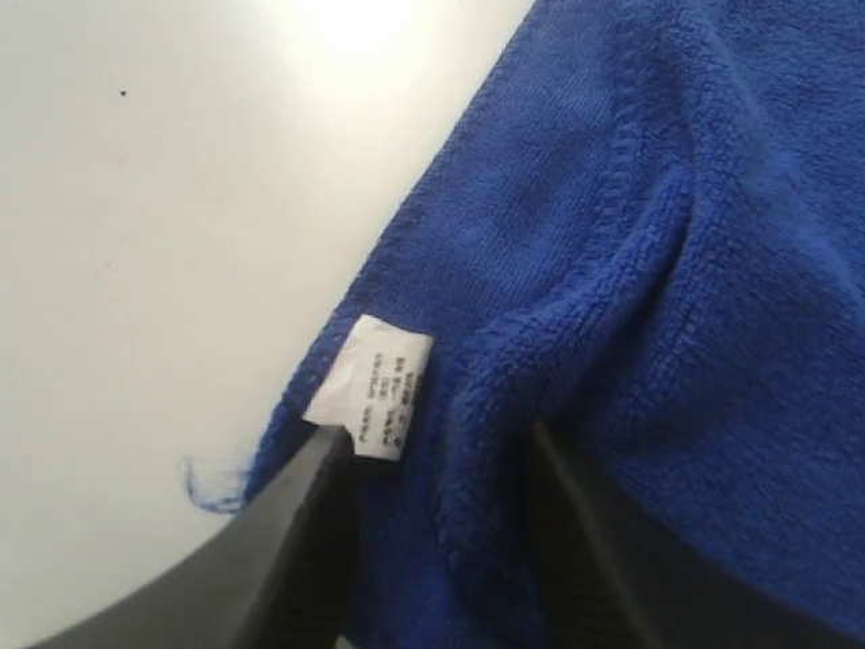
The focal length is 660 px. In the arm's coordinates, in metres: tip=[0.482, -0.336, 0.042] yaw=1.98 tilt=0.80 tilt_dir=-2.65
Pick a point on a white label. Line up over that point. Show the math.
White label: at (368, 392)
Going straight down, the gripper lands at: (443, 483)
Offset right in the image ~ -0.014 m
Offset up in the image ~ 0.016 m
Image right, in the arm's axes = (cos(yaw), sin(yaw)) = (cos(1.98), sin(1.98)) = (-0.398, 0.917)
Image up, in the arm's axes = (-sin(yaw), cos(yaw)) = (-0.917, -0.398)
Move = offset right * image right + offset up * image up = -0.014 * (-0.398, 0.917) + 0.016 * (-0.917, -0.398) = (-0.009, -0.019) m
Goal = tip + move = (0.482, -0.336) + (-0.009, -0.019) = (0.473, -0.355) m
Distance to move = sqrt((-0.009)**2 + (-0.019)**2) = 0.021 m
Lined up before moving (within 0.02 m)? 0.021 >= 0.02, so no
